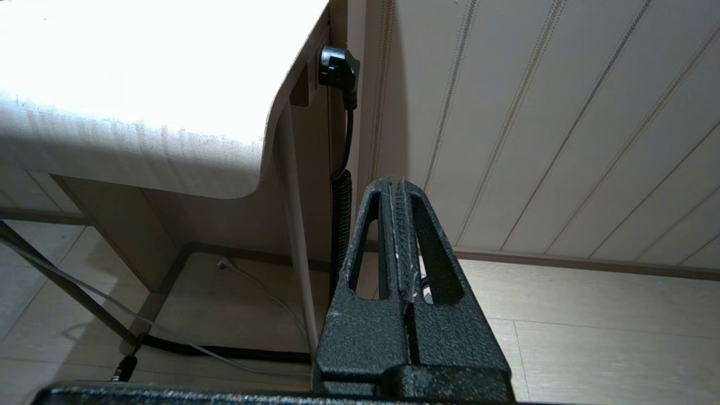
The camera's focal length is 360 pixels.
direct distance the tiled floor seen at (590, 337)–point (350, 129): 821 millimetres.
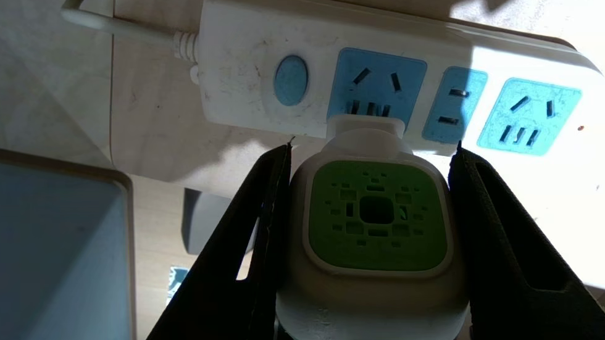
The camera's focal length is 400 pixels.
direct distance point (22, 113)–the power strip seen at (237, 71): 1213 millimetres.
